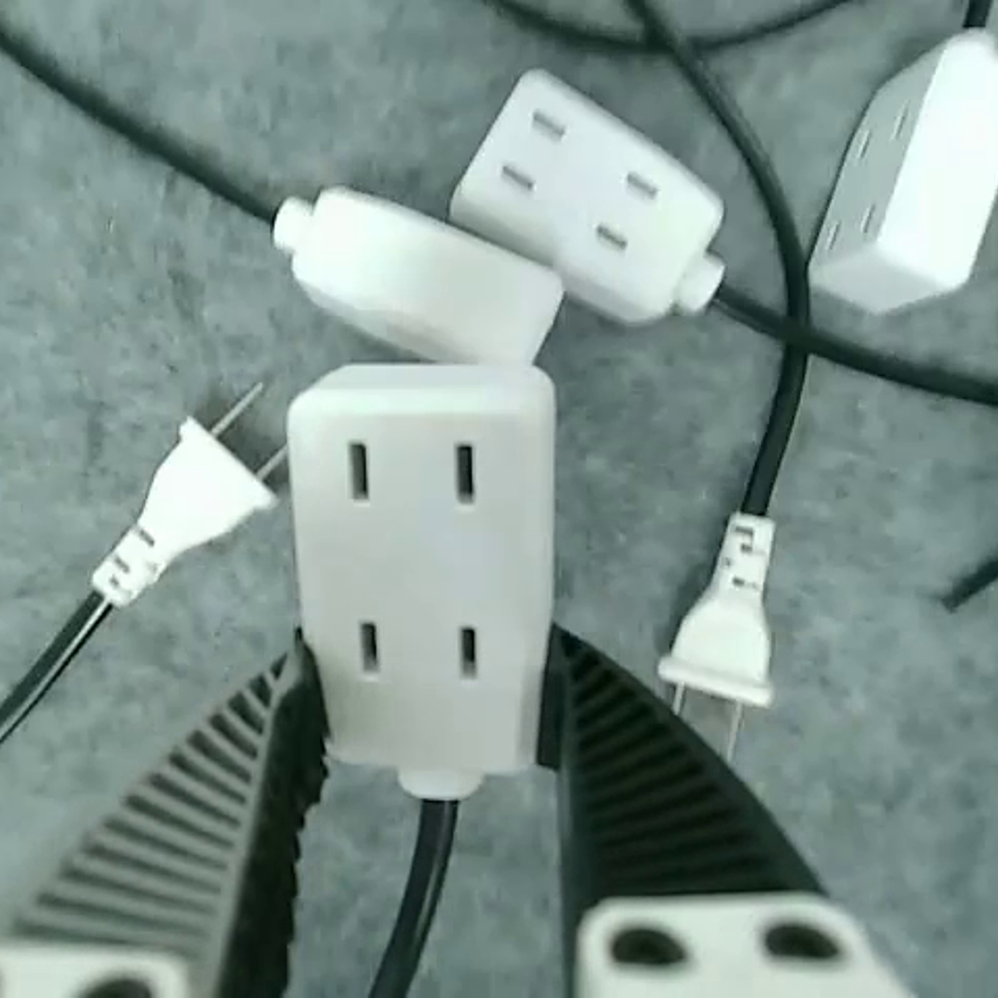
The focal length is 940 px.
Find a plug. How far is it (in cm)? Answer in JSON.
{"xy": [570, 188], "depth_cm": 18.4}
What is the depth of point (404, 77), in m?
0.20
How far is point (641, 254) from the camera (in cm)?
18.7
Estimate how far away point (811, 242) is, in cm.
21.1
